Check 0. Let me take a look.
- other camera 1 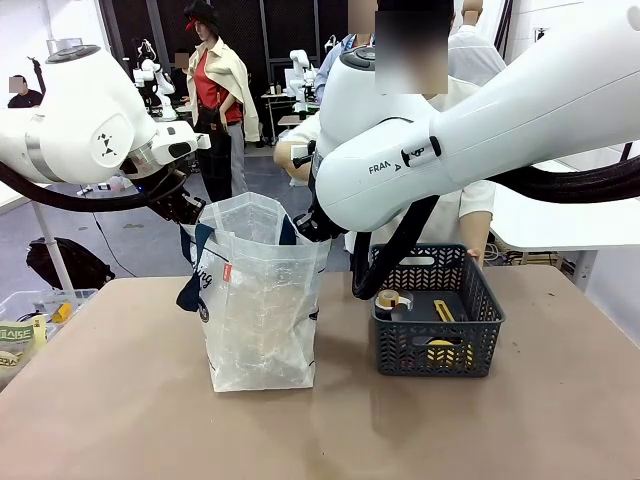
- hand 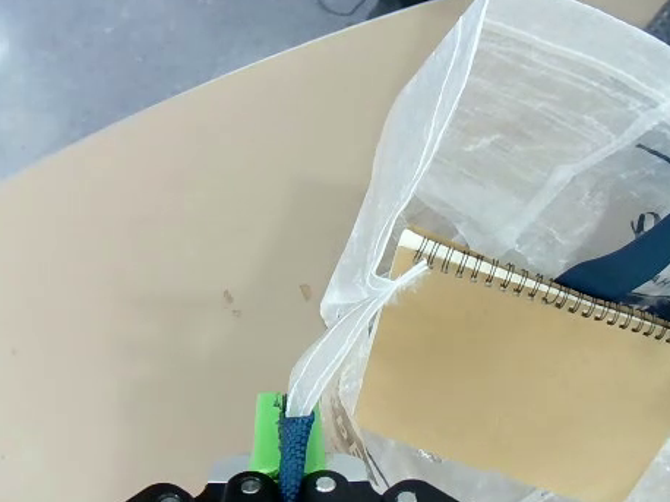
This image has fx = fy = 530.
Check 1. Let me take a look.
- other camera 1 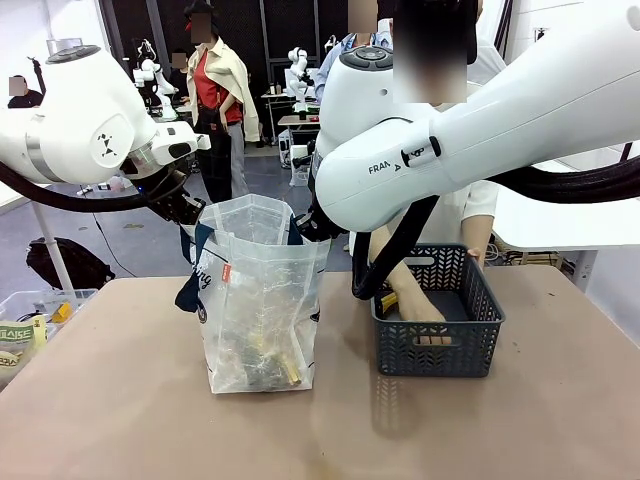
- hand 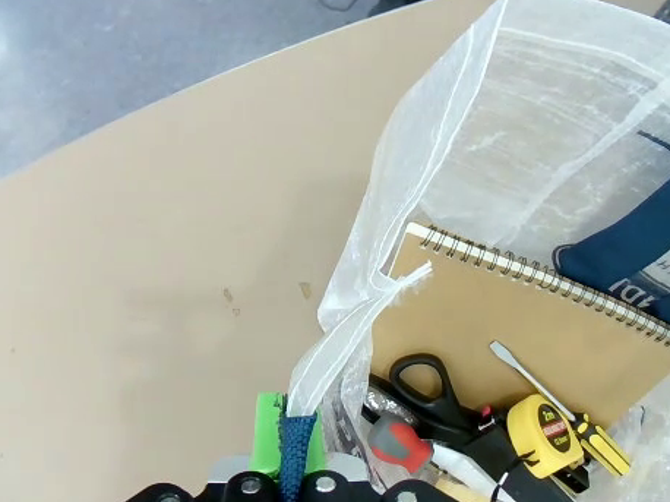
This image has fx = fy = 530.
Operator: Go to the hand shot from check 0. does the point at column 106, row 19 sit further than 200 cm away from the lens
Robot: No.
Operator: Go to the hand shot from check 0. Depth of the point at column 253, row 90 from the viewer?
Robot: Approximately 41.0 cm.
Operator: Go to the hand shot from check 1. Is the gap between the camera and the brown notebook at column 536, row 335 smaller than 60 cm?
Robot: Yes.
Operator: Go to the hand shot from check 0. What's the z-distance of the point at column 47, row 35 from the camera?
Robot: Approximately 134.3 cm.
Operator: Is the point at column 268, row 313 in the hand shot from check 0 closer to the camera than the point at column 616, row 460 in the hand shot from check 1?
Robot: No.
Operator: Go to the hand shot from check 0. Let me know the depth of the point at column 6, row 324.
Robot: Approximately 37.6 cm.
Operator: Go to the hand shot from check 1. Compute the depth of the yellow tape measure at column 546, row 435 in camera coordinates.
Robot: Approximately 27.9 cm.
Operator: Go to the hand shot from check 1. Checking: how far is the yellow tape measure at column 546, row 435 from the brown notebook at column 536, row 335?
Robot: Approximately 6.0 cm.
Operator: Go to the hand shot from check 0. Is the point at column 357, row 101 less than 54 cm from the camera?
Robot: Yes.
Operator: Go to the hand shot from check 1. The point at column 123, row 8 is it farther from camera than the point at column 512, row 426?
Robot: Yes.
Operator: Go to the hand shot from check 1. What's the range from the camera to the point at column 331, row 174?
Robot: Approximately 40.4 cm.
